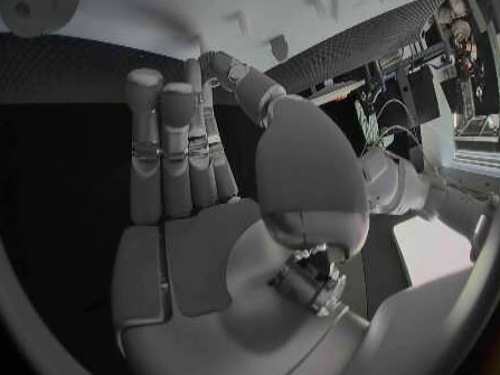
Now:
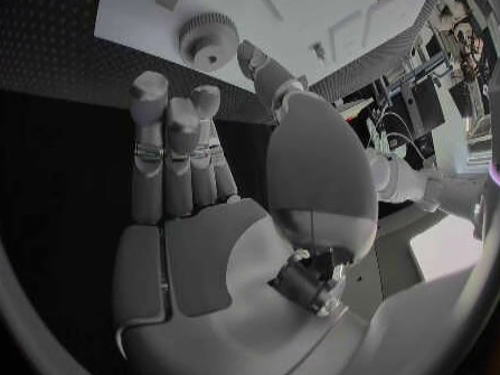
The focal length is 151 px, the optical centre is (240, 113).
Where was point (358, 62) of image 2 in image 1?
[365, 29]
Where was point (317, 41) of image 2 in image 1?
out of view
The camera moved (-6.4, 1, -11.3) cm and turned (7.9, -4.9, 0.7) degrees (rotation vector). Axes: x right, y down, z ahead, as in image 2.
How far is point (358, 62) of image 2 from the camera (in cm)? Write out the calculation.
Same point in image 1: (365, 29)
Lens distortion: too large to triangulate
Depth by eye: about 30.0 cm
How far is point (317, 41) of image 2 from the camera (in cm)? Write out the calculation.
Same point in image 1: out of view, so can't triangulate
Depth by eye: about 19.2 cm
